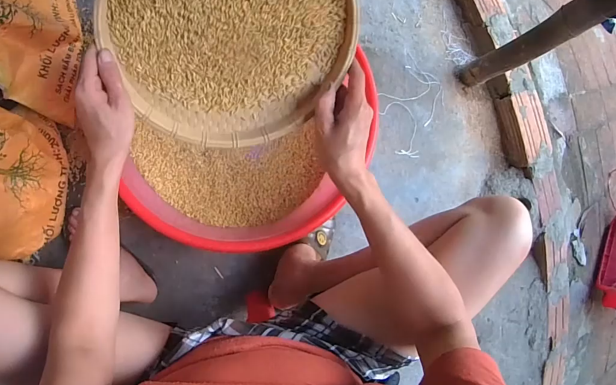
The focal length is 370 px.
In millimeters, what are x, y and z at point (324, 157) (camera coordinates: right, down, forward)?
(17, -37, 393)

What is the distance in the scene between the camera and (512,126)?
780 millimetres

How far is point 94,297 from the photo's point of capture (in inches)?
12.42

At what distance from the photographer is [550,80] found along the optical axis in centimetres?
87.7

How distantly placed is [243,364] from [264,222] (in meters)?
0.334

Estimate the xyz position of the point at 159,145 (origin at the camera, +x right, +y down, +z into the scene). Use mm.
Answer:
(-268, -84, 632)

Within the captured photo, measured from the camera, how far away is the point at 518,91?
0.760 m

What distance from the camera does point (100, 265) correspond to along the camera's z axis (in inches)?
12.89

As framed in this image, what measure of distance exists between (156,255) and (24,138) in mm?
322

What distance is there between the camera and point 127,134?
335 millimetres

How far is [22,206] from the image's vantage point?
1.513 ft

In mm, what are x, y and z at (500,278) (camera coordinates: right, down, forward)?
(241, 109, 405)

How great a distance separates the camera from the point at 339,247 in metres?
0.723

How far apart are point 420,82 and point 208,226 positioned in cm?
55.1

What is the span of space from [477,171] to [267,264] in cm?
52.1

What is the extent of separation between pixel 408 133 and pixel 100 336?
26.81 inches

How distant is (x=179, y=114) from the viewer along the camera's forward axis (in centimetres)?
37.8
